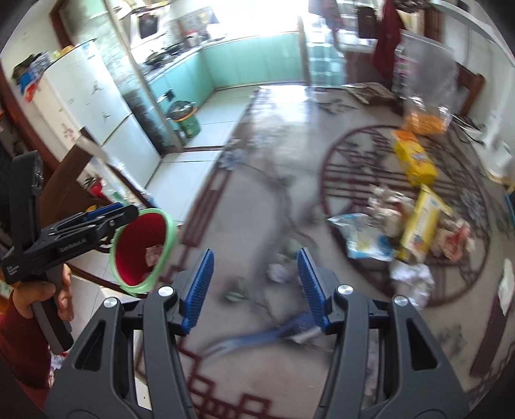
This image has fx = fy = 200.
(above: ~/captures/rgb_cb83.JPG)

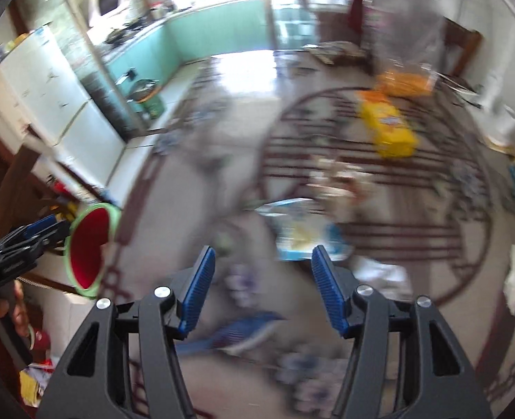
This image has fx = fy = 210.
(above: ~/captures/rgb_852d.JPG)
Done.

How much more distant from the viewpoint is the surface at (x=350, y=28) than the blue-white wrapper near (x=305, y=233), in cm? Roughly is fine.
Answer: Around 40 cm
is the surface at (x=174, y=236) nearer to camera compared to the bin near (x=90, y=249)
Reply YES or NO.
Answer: YES
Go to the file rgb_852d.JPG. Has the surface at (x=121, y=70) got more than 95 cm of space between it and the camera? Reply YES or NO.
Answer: YES
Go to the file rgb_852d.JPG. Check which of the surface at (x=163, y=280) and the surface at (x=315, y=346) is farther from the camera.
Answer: The surface at (x=163, y=280)
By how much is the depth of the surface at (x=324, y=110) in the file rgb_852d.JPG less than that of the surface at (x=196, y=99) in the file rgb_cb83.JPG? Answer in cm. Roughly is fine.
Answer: 189 cm
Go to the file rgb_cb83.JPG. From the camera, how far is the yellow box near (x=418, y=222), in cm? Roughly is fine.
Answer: Around 21 cm
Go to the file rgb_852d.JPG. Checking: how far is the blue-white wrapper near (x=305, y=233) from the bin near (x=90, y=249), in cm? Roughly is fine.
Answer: Around 63 cm
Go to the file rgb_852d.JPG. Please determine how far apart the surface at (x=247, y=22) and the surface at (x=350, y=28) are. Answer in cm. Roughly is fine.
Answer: Around 170 cm
